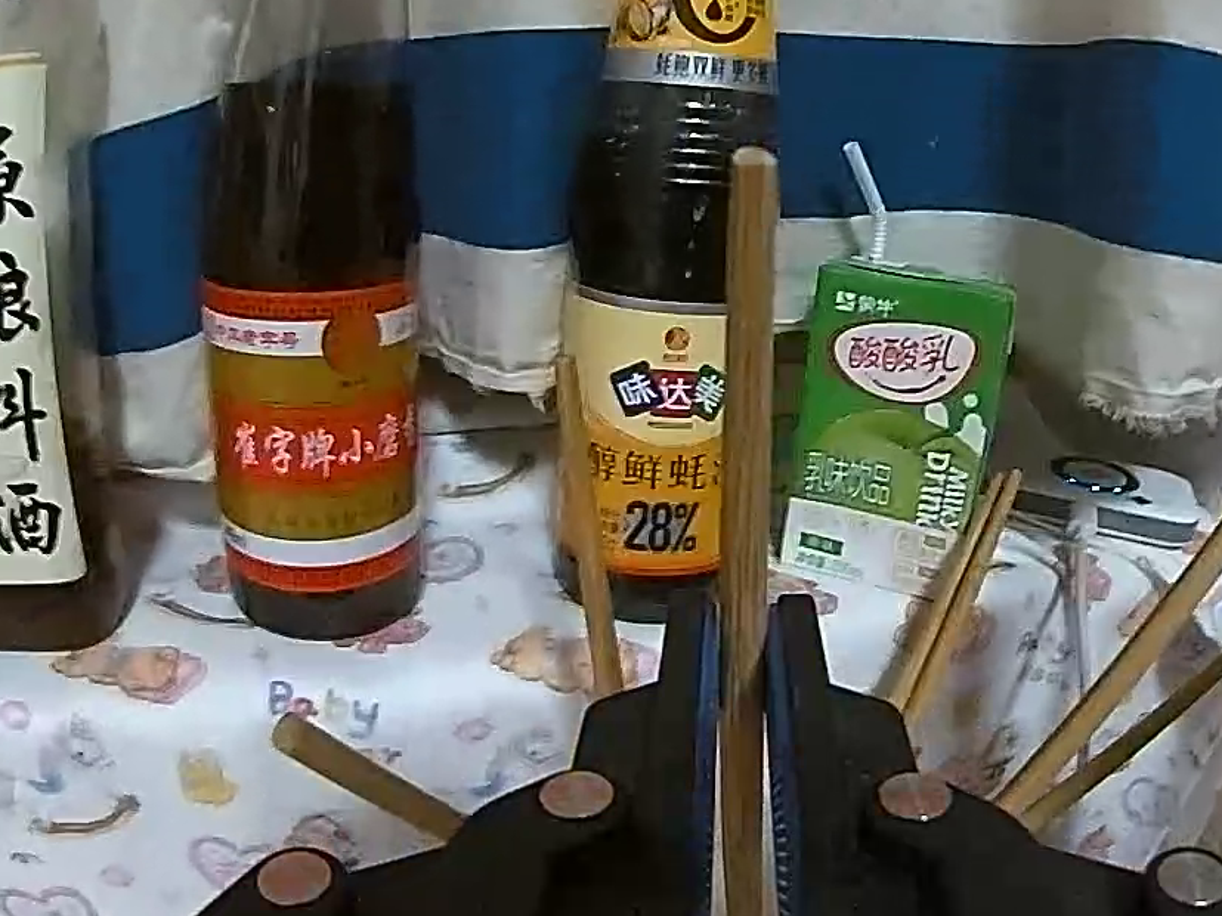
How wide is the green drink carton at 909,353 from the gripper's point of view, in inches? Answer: 2.5 inches
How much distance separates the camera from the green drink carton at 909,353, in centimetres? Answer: 28.9 centimetres
